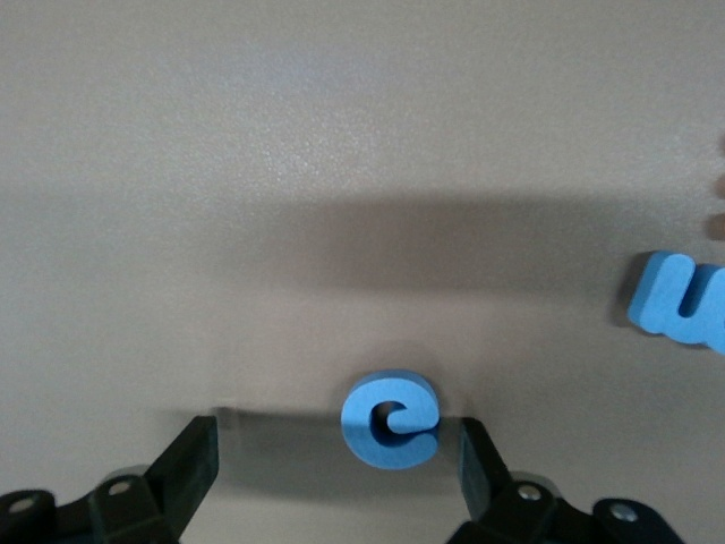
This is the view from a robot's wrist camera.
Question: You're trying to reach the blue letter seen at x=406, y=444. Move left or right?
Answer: Right.

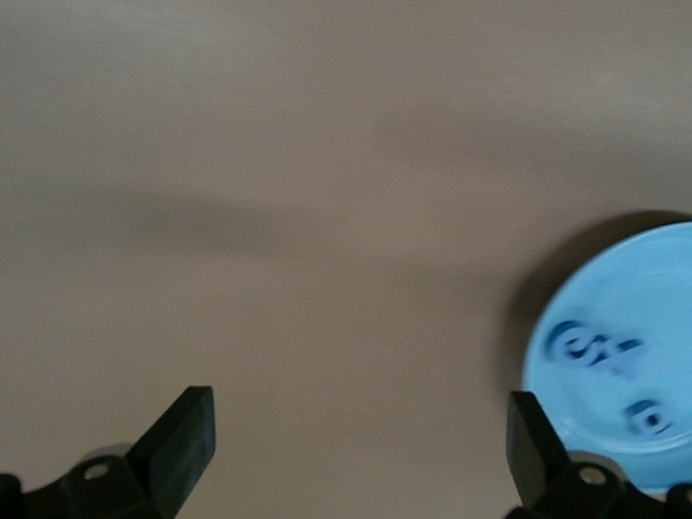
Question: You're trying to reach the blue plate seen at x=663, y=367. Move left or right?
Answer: Right.

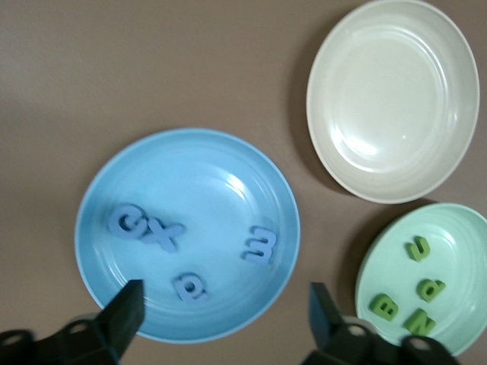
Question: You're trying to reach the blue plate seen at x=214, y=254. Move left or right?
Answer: Left.

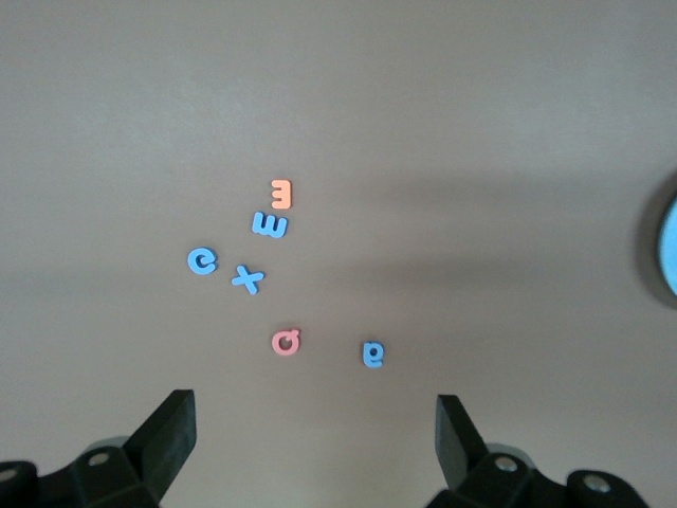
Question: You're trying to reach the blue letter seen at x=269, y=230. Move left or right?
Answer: Left.

